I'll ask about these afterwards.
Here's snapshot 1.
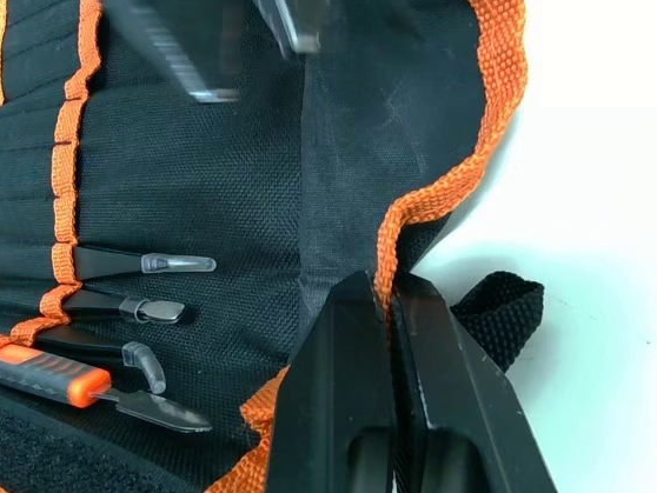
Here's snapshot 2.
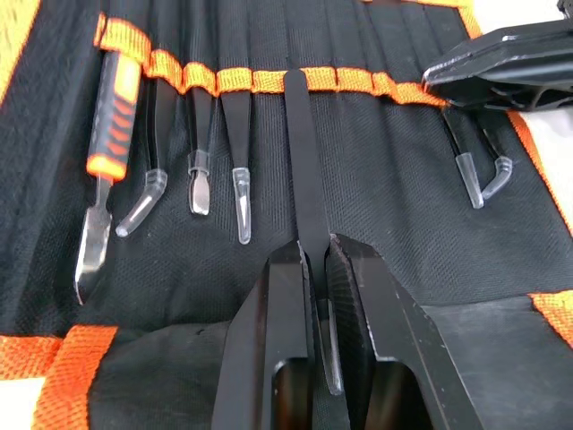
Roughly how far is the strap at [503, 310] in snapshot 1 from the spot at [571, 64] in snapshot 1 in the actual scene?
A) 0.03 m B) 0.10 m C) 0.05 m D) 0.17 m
C

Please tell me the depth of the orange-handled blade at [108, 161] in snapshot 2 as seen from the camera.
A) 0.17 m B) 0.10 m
B

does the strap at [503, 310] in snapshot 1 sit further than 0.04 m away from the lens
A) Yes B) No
A

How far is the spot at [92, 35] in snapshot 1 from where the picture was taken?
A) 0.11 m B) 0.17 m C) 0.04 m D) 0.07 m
B

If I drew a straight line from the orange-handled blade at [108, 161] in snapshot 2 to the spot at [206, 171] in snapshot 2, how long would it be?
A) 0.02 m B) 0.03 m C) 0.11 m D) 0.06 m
B

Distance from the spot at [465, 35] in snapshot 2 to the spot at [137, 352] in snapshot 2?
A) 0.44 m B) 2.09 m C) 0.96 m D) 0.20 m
D

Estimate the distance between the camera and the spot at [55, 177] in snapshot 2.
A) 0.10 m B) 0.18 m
A

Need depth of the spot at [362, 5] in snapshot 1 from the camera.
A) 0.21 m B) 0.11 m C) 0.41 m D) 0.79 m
B

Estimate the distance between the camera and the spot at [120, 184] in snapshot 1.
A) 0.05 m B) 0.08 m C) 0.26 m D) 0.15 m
D

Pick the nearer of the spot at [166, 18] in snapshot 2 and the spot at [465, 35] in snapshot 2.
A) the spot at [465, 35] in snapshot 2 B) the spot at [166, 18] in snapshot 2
B

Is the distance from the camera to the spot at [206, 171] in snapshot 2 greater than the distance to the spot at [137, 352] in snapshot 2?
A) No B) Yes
B

